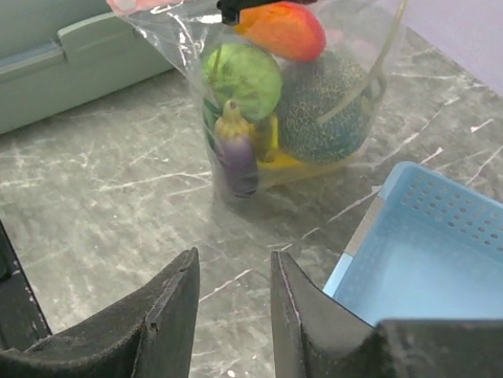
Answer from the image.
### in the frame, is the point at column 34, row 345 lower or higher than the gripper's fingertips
lower

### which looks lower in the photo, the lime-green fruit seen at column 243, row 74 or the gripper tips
the gripper tips

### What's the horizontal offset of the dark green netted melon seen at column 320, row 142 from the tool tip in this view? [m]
right 0.075

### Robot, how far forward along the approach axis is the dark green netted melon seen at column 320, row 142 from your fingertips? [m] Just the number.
0.272

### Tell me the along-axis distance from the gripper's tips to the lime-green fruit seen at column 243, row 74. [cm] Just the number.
26.0

